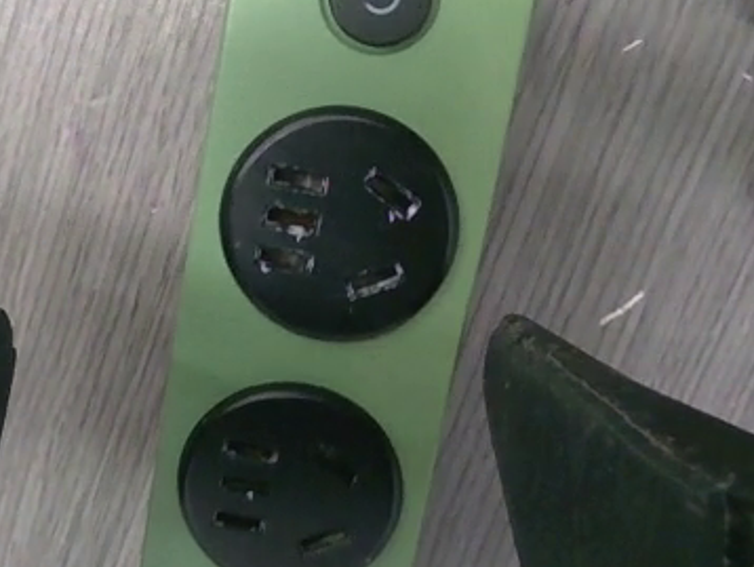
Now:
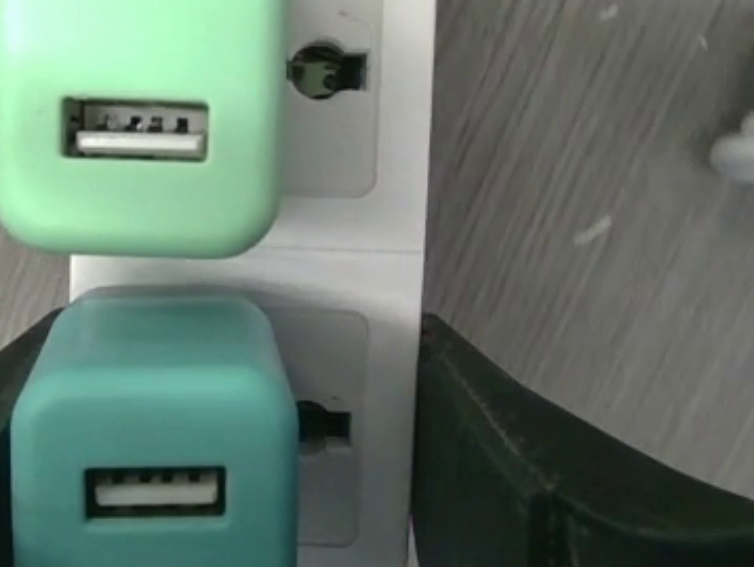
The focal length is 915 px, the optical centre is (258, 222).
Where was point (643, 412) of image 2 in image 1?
hidden
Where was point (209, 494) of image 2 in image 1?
moved
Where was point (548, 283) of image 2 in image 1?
hidden
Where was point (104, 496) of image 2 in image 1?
moved
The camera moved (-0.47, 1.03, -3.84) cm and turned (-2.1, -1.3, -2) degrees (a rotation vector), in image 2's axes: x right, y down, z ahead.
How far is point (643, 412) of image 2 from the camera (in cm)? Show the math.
In image 1: hidden, so can't triangulate
Estimated depth ≈ 21.8 cm
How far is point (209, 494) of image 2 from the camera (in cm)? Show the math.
In image 1: it moved, so can't triangulate
Estimated depth ≈ 8.0 cm
